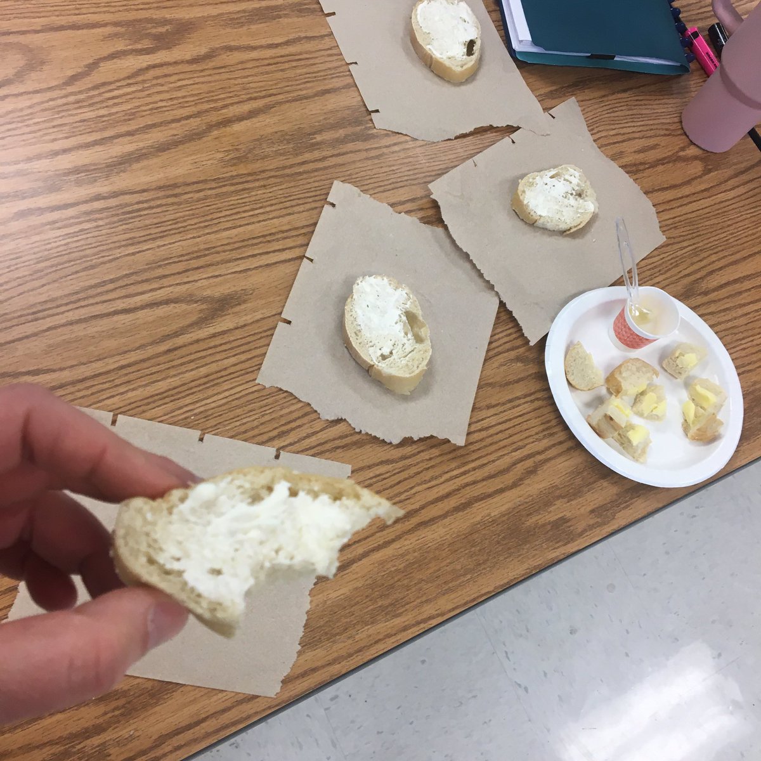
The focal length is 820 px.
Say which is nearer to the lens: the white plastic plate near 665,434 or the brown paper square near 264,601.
The brown paper square.

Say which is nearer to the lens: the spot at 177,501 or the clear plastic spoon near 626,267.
The spot at 177,501.

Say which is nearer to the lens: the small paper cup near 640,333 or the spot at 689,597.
The small paper cup near 640,333.

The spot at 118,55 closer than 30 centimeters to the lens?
No.

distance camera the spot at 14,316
62.0 centimeters.

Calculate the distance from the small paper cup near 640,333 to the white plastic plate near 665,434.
8.9 centimeters.

